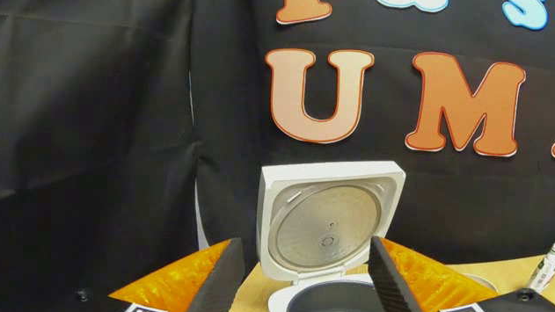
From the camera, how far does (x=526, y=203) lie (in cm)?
59.4

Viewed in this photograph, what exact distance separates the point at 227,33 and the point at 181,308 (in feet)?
3.20

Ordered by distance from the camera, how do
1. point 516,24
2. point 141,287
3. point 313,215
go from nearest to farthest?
point 141,287 < point 313,215 < point 516,24

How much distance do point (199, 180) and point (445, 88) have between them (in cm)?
88.5

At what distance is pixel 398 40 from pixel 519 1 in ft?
1.50

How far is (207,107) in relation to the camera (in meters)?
0.95

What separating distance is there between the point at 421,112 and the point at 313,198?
0.51 meters

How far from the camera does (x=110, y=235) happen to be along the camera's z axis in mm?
645

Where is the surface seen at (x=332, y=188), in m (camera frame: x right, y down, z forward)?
(0.076, 0.053, 0.388)

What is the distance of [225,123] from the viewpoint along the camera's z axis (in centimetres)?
95.2

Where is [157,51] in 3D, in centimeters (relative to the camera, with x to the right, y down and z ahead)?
(-38.0, -35.5, 76.2)

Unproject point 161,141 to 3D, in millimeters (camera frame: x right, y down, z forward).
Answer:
(-365, -43, 831)

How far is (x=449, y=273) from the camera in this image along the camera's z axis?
98mm

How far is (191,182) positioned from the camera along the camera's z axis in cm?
98.1

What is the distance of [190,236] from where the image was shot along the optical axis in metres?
0.99

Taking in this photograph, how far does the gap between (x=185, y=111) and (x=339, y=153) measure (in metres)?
0.54

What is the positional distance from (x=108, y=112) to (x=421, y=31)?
895 millimetres

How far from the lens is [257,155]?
0.98 meters

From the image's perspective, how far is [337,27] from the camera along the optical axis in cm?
75.4

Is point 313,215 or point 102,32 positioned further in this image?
point 102,32

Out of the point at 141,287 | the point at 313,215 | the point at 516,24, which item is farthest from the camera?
the point at 516,24

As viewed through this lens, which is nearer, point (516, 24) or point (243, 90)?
point (516, 24)

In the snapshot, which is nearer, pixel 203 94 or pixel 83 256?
pixel 83 256
